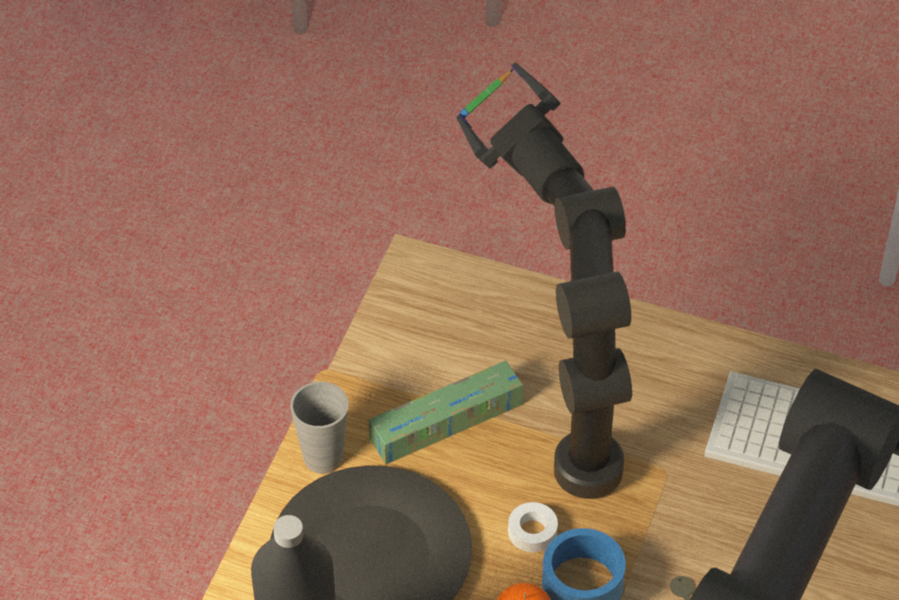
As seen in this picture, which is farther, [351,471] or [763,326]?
[763,326]

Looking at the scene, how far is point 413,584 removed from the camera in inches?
108.56

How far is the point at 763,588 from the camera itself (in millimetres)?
2175

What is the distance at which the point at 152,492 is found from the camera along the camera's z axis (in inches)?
154.84

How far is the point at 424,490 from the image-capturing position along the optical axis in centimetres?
283.0

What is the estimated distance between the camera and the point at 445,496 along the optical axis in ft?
9.259

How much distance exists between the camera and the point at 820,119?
4.475m

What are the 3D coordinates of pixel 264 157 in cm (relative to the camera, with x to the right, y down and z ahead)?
(-34.8, -26.9, 441.5)

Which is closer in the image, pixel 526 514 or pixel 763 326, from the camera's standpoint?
pixel 526 514

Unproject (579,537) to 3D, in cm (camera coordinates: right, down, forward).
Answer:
(15.3, 27.8, 275.1)

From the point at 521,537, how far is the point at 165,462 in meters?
1.318

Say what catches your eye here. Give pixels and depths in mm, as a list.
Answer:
- pencil (484, 94): 2985 mm
- cup (320, 425): 2866 mm

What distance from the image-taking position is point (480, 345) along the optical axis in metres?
2.989

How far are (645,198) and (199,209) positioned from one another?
825mm

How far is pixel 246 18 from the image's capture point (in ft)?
15.258

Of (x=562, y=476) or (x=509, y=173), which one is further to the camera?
(x=509, y=173)

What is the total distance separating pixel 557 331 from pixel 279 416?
1.127 m

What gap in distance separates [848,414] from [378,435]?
2.338ft
